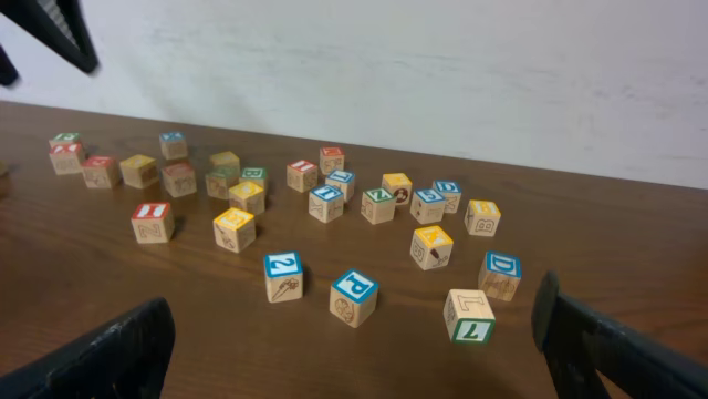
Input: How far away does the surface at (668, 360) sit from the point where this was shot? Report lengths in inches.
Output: I'd say 2.4 inches.
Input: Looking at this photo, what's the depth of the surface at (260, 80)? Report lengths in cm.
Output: Approximately 59.4 centimeters.
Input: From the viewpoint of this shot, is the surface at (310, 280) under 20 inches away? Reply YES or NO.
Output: YES.
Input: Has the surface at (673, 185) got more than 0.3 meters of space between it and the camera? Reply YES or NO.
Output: YES.
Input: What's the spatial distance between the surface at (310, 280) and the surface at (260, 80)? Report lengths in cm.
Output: Around 38.9 centimeters, point to point.
